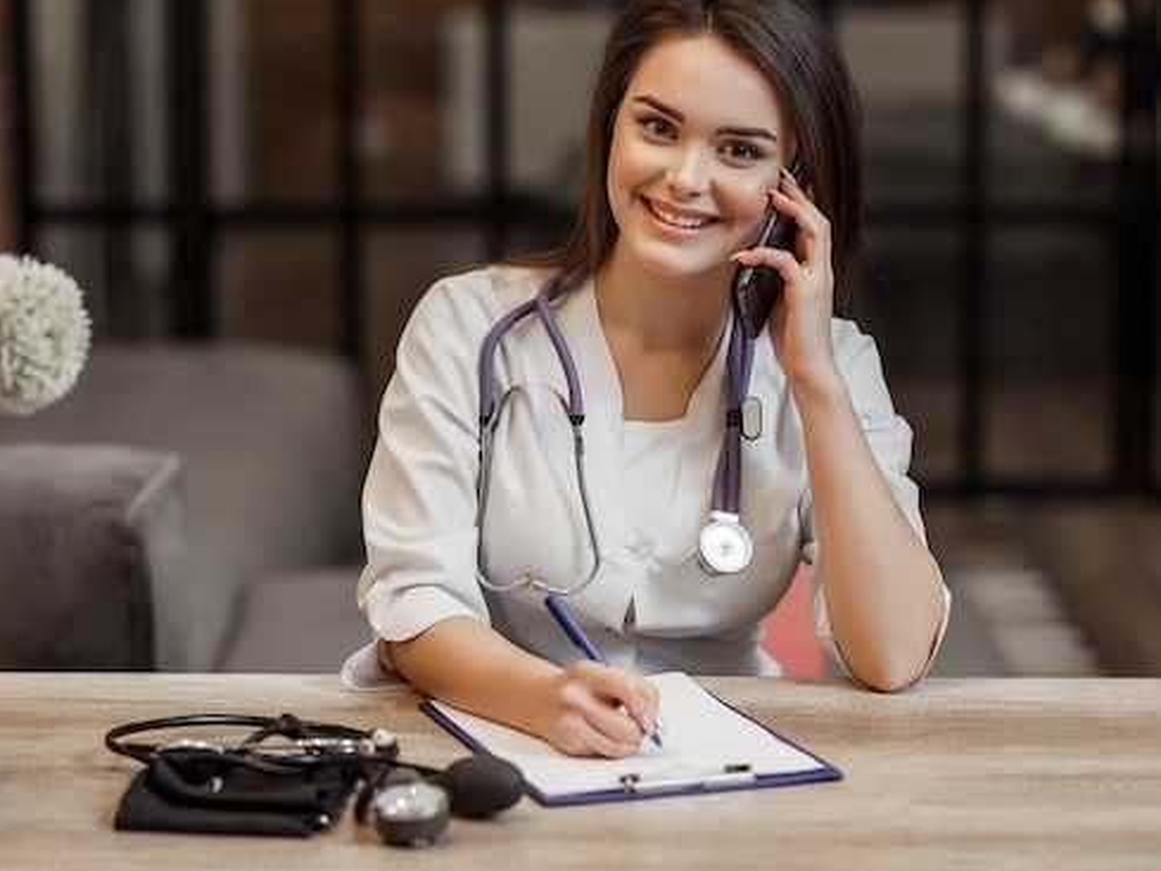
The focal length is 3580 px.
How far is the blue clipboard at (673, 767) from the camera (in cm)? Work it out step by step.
Edges: (421, 704), (840, 776)
Actual size: about 27.3 cm
Size in the image = sqrt((840 - 421)^2 + (776 - 704)^2) = 425 px
Distance from the camera = focal length * actual size / size in the image = 3580 * 27.3 / 425 = 230.0 cm
